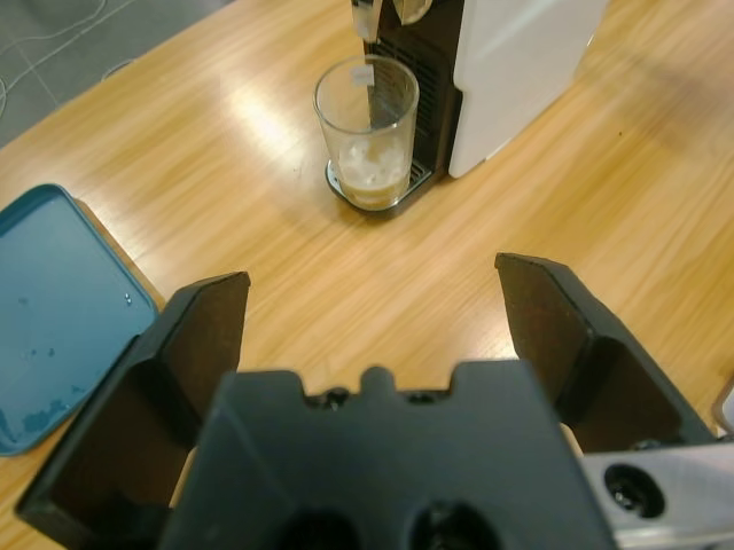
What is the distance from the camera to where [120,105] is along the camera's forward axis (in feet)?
1.289

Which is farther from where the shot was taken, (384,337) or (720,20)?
(720,20)

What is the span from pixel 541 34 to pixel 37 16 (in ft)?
9.391

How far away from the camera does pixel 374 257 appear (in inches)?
12.10

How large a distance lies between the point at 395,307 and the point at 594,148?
0.260m

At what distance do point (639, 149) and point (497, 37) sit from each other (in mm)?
224

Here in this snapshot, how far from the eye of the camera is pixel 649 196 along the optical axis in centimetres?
31.4

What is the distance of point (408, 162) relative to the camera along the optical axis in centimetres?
27.1

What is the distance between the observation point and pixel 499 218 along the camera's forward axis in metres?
0.315

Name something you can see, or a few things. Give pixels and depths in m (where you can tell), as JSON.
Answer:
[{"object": "clear glass", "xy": [367, 127]}, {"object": "white coffee machine", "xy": [522, 59], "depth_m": 0.249}]

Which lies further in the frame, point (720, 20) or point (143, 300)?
point (720, 20)

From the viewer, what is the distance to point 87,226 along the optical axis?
0.333 metres

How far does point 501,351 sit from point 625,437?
0.208 m

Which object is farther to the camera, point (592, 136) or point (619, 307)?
point (592, 136)

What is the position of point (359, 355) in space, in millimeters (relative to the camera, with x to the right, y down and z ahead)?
(-12, 48, 276)

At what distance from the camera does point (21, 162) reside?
1.221ft

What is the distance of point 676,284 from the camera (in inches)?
11.15

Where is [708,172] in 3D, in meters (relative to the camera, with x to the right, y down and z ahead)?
(0.322, -0.121, 0.320)
